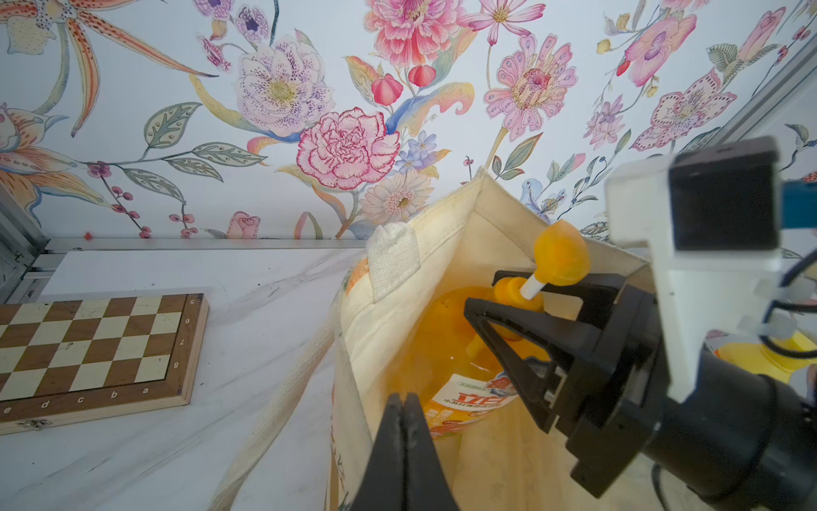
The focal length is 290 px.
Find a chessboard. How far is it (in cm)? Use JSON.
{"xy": [95, 359], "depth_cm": 30.1}
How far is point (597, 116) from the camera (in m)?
0.516
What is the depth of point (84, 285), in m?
0.374
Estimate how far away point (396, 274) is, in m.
0.164
